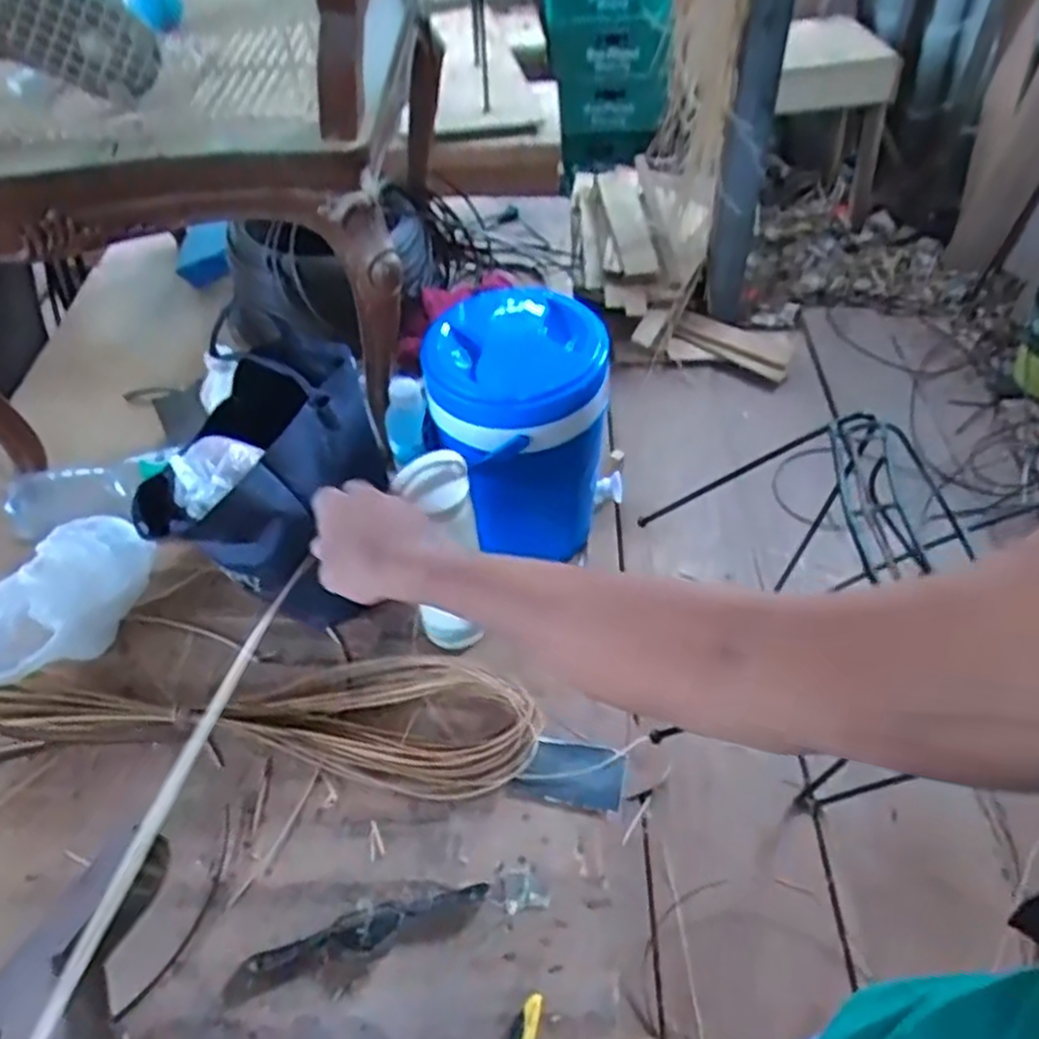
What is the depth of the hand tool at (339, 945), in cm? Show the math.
Opposite edges: (225, 984), (487, 892)
Real size across the view ≈ 22.4 cm
Apparent size = √((487 − 225)² + (984 − 892)²) = 278 px
Focal length ≈ 760 px
Distance from the camera = focal length × real size ÷ apparent size = 760 × 22.4 ÷ 278 = 61.2 cm
